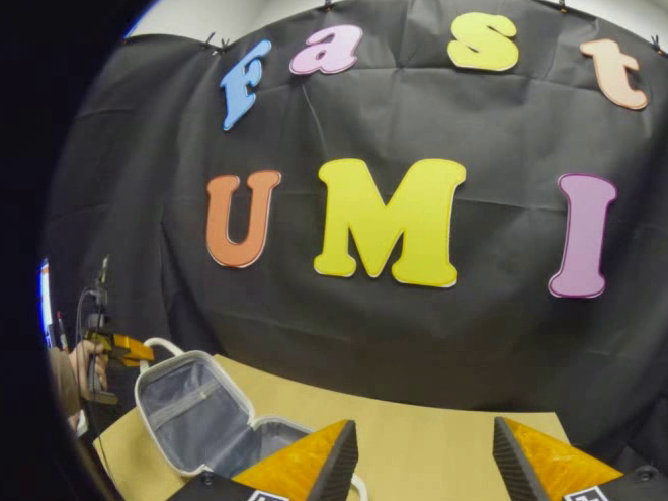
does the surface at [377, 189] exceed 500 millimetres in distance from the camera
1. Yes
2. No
1
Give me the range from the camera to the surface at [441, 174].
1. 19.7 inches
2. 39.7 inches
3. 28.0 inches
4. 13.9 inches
3
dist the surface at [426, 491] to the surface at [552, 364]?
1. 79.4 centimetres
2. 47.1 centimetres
2
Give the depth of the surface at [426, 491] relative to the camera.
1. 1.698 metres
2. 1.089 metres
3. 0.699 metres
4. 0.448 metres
4
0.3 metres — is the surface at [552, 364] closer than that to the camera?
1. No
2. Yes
1
